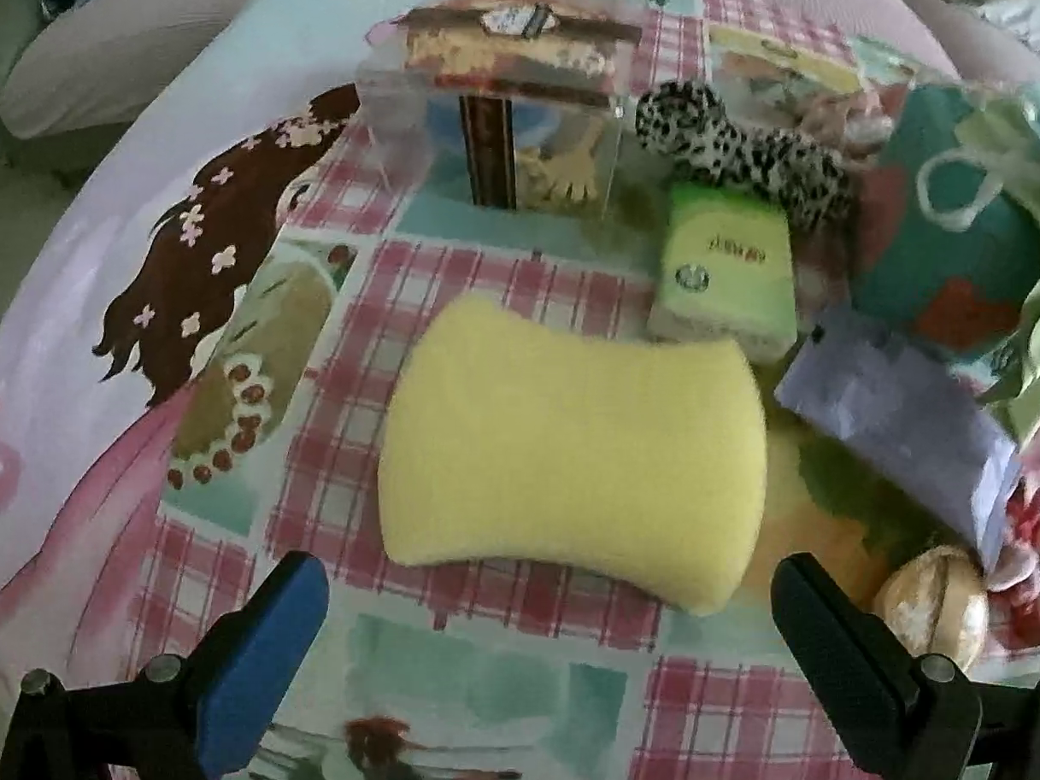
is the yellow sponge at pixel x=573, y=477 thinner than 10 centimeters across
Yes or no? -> yes
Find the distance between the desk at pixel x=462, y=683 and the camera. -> It's roughly 13.0 centimeters from the lens.
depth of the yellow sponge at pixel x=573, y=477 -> 12.4 centimeters.
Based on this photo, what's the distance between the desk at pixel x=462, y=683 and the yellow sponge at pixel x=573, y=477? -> I get 6.7 centimeters.
